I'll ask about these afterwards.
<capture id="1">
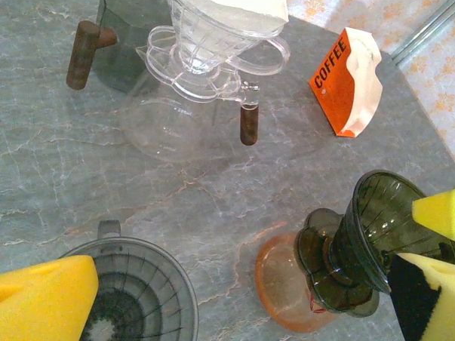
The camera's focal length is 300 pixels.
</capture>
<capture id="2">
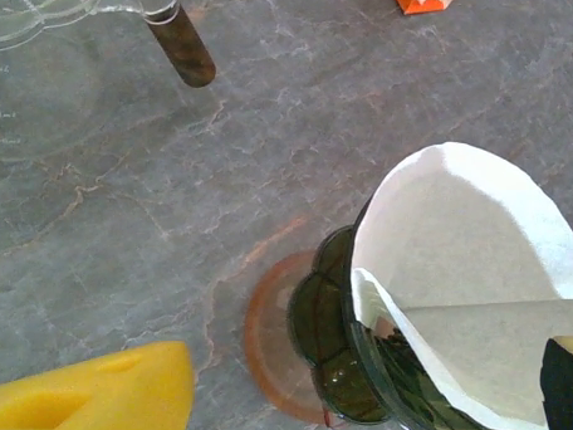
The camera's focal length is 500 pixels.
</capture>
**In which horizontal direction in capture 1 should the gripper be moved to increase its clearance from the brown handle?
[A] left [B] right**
[B]

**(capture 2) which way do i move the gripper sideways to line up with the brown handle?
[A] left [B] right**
[A]

